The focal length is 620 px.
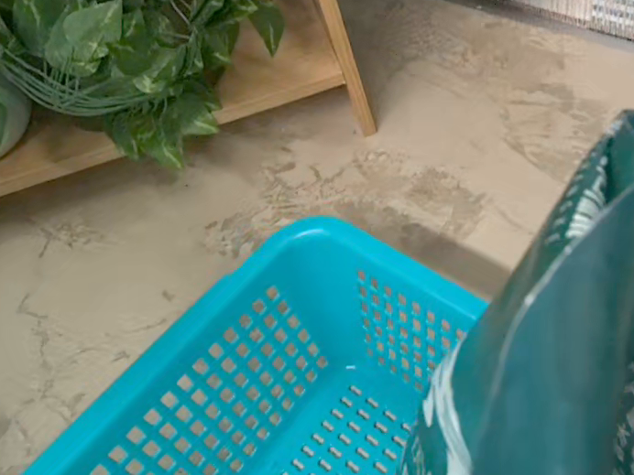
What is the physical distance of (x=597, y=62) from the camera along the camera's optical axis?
58.0 cm

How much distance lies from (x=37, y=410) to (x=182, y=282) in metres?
0.12

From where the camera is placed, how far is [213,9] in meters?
0.43

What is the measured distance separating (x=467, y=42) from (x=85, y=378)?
1.478ft

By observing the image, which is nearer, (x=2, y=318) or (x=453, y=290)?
(x=453, y=290)

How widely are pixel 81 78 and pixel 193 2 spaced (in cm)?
9.2

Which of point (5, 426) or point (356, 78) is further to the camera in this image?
point (356, 78)

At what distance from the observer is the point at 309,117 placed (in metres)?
0.63

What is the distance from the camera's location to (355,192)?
21.73 inches

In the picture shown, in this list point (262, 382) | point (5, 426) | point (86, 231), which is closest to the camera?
point (262, 382)

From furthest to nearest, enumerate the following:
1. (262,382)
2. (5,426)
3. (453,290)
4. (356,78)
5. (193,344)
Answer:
(356,78) → (5,426) → (262,382) → (193,344) → (453,290)

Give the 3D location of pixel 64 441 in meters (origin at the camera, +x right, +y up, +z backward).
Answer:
(-0.114, -0.091, -0.357)

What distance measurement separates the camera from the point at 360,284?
0.39 meters

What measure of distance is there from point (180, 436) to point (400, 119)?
333 millimetres

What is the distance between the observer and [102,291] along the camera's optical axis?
556 mm

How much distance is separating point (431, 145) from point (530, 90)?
119 millimetres

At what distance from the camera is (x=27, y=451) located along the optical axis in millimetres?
491

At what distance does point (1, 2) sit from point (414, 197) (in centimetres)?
31.2

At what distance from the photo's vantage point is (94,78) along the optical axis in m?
0.49

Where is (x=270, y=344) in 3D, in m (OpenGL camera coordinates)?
(-0.022, -0.059, -0.406)

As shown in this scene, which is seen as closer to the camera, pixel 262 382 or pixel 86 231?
pixel 262 382

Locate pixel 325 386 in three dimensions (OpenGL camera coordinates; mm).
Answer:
(11, -93, -443)

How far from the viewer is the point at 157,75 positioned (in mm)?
485
